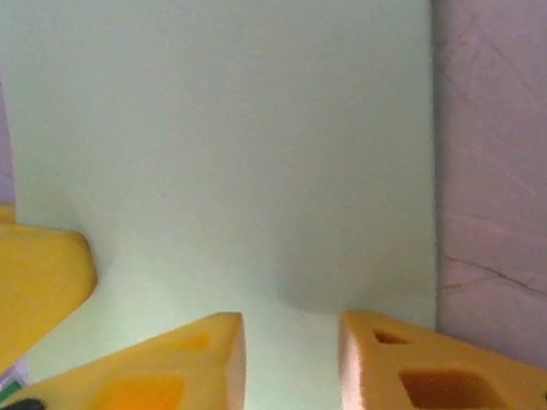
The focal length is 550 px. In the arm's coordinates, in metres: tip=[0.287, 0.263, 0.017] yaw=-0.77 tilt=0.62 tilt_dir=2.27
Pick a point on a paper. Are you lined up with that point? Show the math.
Paper: at (220, 51)
Spot straight below the gripper: (312, 319)
Offset right in the picture: about -0.016 m
Offset up in the picture: about 0.048 m
Picture right, in the arm's axes = (cos(yaw), sin(yaw)) = (cos(-0.77), sin(-0.77)) = (0.718, -0.696)
Picture up, in the arm's axes = (-sin(yaw), cos(yaw)) = (0.696, 0.718)
Move = offset right * picture right + offset up * picture up = -0.016 * (0.718, -0.696) + 0.048 * (0.696, 0.718) = (0.022, 0.046) m
Target = tip + move = (0.287, 0.263) + (0.022, 0.046) = (0.309, 0.309) m
Length of the move = sqrt(0.022^2 + 0.046^2) = 0.051 m
Lined up (within 0.02 m)? 0.051 >= 0.02, so no
